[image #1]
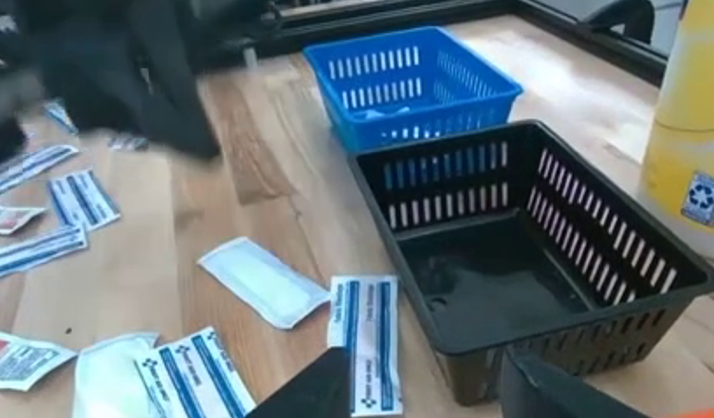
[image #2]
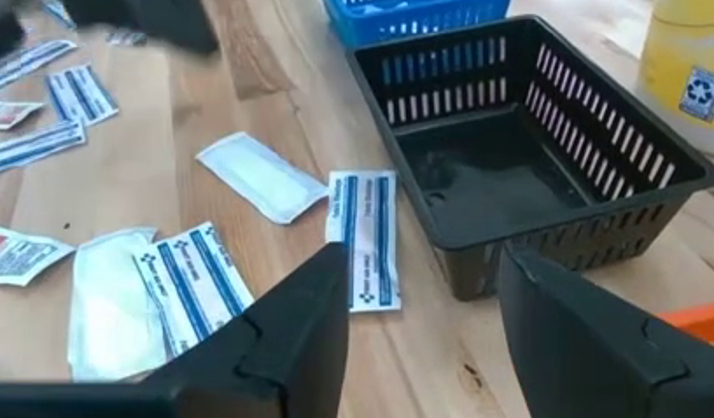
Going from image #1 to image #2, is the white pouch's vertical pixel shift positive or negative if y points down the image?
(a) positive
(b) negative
(b)

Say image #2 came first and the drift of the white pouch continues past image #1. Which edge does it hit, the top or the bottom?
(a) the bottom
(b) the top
(a)

